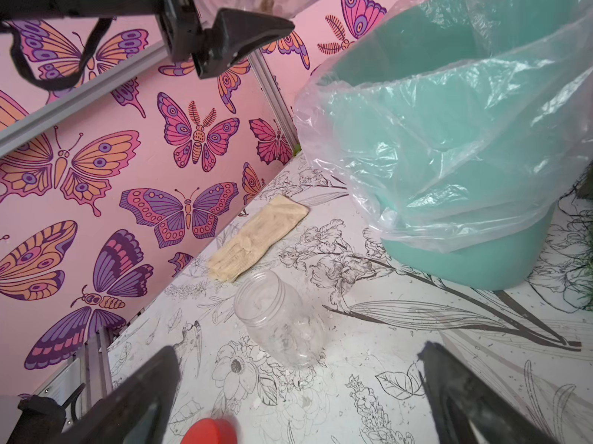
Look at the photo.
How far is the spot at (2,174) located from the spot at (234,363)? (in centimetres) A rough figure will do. Just about 54 cm.
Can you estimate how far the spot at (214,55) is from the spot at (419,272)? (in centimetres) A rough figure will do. Approximately 34 cm.
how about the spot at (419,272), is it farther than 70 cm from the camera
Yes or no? no
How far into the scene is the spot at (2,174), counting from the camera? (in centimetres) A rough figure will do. Around 47 cm.
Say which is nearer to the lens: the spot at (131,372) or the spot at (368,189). the spot at (368,189)
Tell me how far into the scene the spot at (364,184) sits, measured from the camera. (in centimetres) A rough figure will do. It's roughly 21 cm from the lens.
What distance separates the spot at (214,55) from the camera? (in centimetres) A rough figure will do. Somewhere near 18 cm.
